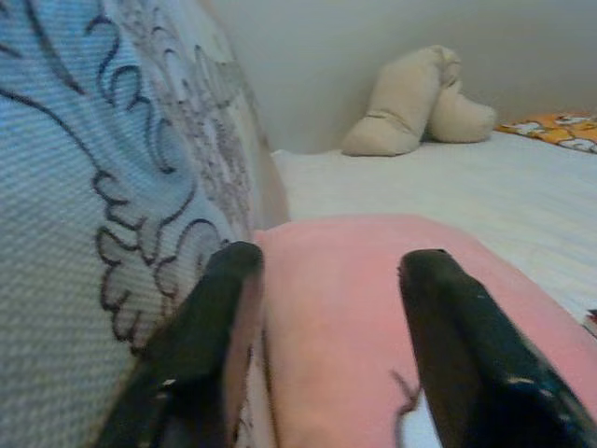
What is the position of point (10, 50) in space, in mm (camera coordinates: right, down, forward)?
(-57, -34, 73)

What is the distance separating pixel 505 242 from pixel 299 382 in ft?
1.661

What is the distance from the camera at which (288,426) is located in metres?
0.194

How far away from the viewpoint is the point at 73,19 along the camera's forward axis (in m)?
0.095

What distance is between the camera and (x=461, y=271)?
86mm

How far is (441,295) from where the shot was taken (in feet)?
0.253

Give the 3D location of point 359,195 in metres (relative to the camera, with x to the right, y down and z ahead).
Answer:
(0.127, -0.067, 0.838)

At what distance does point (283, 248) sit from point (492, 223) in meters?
0.473

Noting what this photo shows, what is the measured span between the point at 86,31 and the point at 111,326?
0.255 feet

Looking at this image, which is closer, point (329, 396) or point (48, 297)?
point (48, 297)

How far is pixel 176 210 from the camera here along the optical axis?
4.84 inches

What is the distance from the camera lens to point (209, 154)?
24.1 cm

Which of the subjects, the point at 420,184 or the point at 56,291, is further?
the point at 420,184

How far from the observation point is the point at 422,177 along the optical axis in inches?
35.81

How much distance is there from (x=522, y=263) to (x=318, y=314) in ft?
1.354

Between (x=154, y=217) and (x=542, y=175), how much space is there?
0.964 m

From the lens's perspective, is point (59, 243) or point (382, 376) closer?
point (59, 243)

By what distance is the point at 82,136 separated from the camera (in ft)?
0.282

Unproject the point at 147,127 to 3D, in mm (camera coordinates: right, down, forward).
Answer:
(-49, -31, 119)

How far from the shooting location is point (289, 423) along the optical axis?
7.67 inches

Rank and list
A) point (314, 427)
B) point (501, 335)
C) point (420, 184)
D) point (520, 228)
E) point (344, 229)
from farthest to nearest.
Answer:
point (420, 184) → point (520, 228) → point (344, 229) → point (314, 427) → point (501, 335)

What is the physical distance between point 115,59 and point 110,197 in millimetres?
48

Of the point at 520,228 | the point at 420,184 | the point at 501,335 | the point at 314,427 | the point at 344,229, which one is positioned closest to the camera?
the point at 501,335
